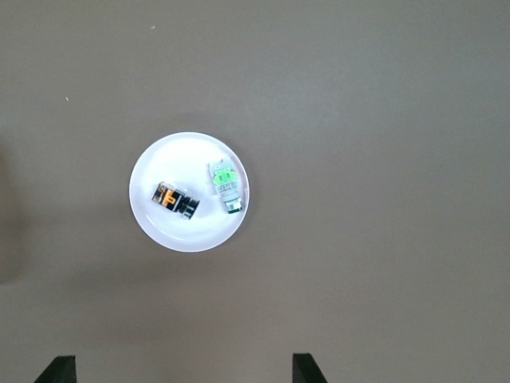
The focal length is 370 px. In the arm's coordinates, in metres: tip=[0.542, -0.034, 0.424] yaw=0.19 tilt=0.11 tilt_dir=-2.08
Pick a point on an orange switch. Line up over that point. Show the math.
Orange switch: at (175, 201)
Going straight down, the gripper lands at: (217, 211)
Error right in the picture: about -0.061 m
Error up in the picture: about 0.022 m
Picture right, in the arm's axes = (cos(yaw), sin(yaw)) = (cos(0.19), sin(0.19)) = (0.982, 0.189)
Picture up, in the arm's axes = (-sin(yaw), cos(yaw)) = (-0.189, 0.982)
Move = error right * picture right + error up * picture up = -0.061 * (0.982, 0.189) + 0.022 * (-0.189, 0.982) = (-0.064, 0.010) m
Target = tip + move = (0.542, -0.034) + (-0.064, 0.010) = (0.478, -0.024) m
Distance to move = sqrt((-0.064)^2 + 0.010^2) = 0.065 m
Lined up before moving (within 0.02 m)? 0.065 >= 0.02, so no
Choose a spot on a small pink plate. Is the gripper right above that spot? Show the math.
Small pink plate: at (187, 158)
Going straight down, the gripper lands at: (217, 211)
Error right in the picture: about -0.045 m
Error up in the picture: about 0.084 m
Picture right, in the arm's axes = (cos(yaw), sin(yaw)) = (cos(0.19), sin(0.19)) = (0.982, 0.189)
Picture up, in the arm's axes = (-sin(yaw), cos(yaw)) = (-0.189, 0.982)
Move = error right * picture right + error up * picture up = -0.045 * (0.982, 0.189) + 0.084 * (-0.189, 0.982) = (-0.060, 0.074) m
Target = tip + move = (0.542, -0.034) + (-0.060, 0.074) = (0.482, 0.040) m
Distance to move = sqrt((-0.060)^2 + 0.074^2) = 0.095 m
Lined up (within 0.02 m)? 0.095 >= 0.02, so no
